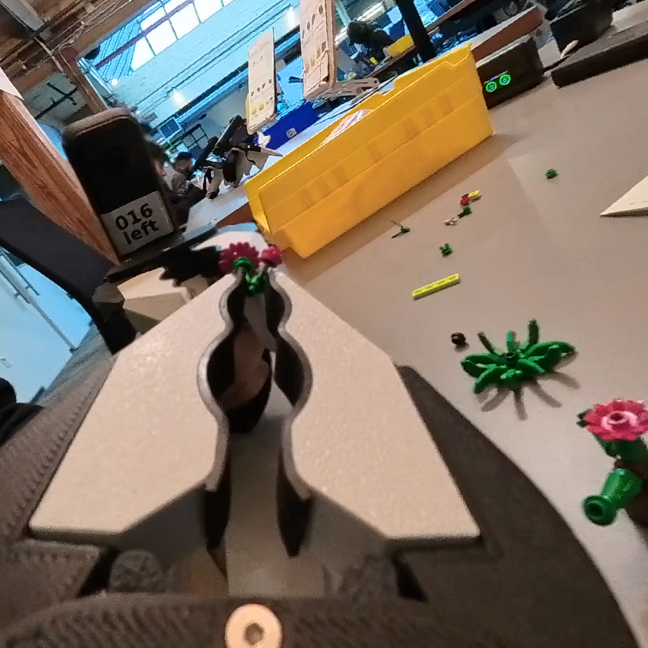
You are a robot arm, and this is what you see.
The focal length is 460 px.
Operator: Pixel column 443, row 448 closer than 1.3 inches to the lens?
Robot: no
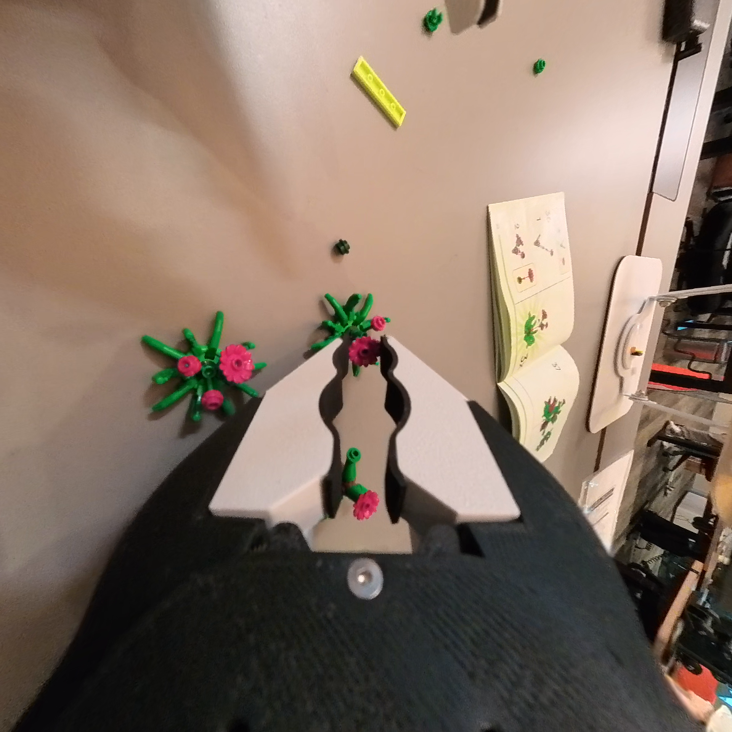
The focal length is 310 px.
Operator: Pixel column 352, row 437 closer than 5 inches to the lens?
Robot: no
